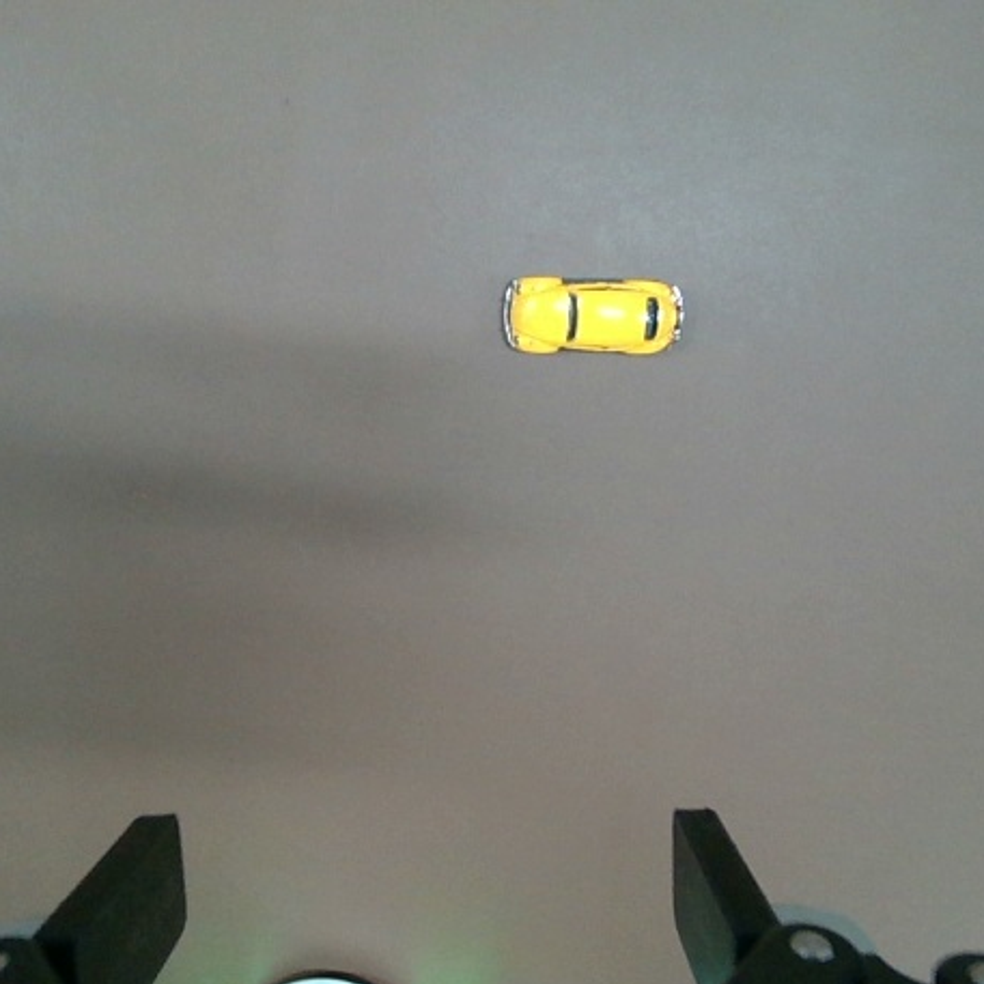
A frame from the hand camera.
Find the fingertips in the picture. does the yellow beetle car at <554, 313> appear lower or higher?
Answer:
Higher.
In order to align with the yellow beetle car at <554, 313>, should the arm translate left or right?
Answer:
Right.
